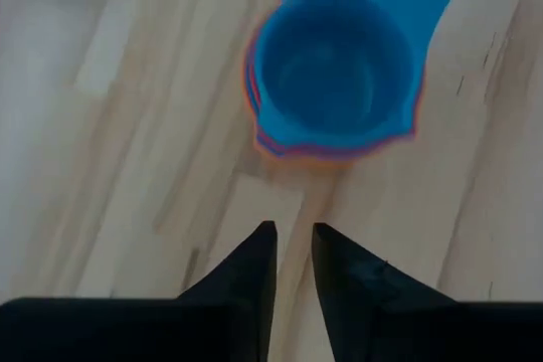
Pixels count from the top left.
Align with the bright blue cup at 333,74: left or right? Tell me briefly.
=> The bright blue cup at 333,74? right.
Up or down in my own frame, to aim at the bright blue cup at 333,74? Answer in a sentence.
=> Nudge it up.
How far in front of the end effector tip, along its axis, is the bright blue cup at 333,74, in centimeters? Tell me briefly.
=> Something like 8.3 centimeters.
